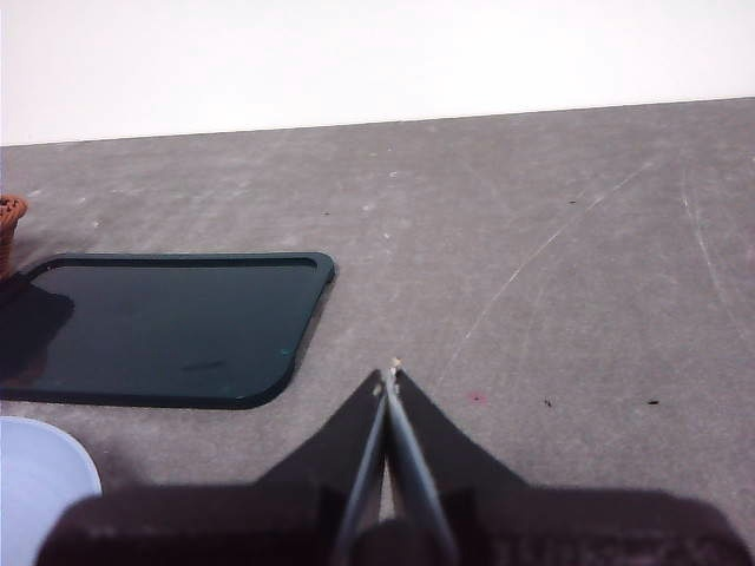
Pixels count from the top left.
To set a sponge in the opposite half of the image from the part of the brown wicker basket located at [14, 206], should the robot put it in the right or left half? right
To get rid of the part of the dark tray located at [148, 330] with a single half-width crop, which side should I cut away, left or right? left
